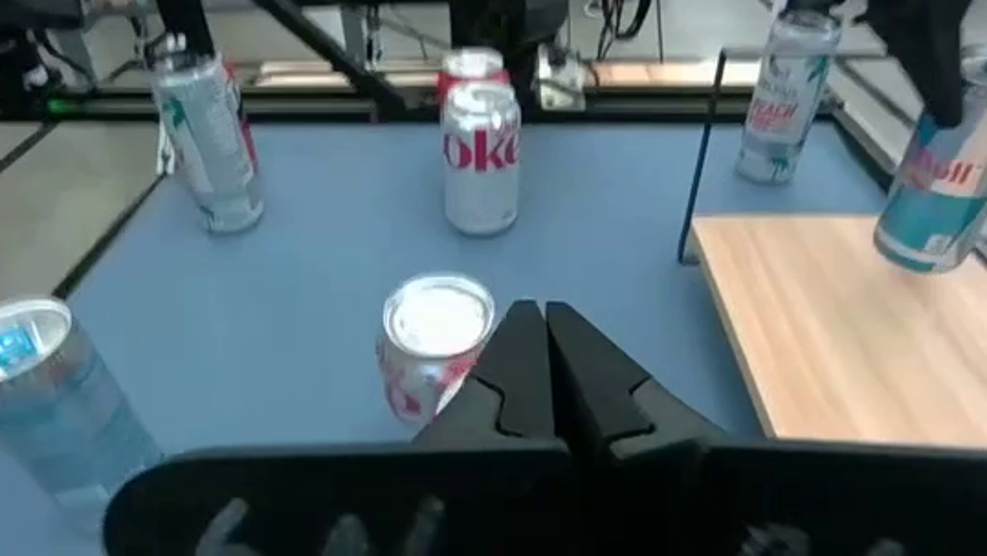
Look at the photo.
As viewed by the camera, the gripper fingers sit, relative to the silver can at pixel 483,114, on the right.
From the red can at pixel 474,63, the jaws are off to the right as seen in the photo.
